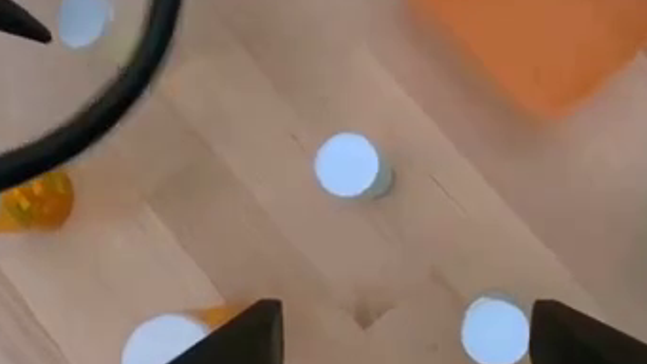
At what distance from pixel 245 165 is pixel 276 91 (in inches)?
1.65

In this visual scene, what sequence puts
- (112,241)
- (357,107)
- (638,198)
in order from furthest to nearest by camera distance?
(112,241), (357,107), (638,198)

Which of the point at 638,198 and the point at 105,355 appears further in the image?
the point at 105,355

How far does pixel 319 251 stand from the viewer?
31.6 cm

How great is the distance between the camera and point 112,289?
344mm

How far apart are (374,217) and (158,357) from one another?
121mm

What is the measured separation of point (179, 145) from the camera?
0.341 metres

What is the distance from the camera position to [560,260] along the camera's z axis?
28.6 cm

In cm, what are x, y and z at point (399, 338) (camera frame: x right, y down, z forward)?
(3.8, 7.8, 30.2)

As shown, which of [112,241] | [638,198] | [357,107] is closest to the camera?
[638,198]

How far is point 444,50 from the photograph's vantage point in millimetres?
309

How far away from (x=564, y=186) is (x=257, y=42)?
17.4cm

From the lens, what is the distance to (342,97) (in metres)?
0.320

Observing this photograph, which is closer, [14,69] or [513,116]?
[513,116]

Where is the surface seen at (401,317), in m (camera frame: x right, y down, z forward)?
(0.039, 0.068, 0.303)

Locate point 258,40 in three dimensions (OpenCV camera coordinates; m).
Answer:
(-0.033, -0.074, 0.335)

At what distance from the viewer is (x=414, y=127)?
310 mm

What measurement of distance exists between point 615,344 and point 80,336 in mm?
323

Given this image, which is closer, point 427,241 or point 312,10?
point 427,241

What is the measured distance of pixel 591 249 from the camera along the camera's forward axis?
0.929ft

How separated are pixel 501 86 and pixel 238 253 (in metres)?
0.159

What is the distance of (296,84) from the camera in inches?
12.88
